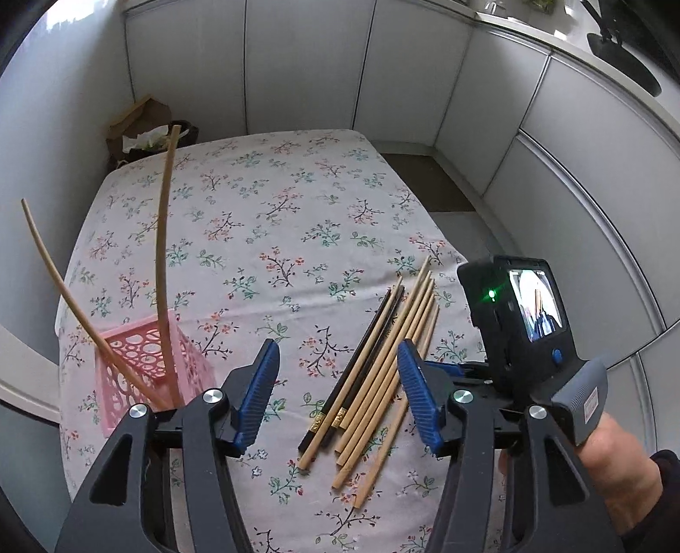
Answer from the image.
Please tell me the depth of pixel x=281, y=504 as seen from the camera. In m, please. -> Looks like 0.164 metres.
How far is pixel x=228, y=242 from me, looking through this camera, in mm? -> It's roughly 319 millimetres from the lens.
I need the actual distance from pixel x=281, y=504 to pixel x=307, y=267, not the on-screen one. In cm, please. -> I'd say 25.7 centimetres.
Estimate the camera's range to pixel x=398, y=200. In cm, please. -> That's 40.8 centimetres.
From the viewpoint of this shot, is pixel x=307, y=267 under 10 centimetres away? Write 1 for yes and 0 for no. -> 0
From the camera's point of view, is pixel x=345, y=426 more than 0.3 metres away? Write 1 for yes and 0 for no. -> 0
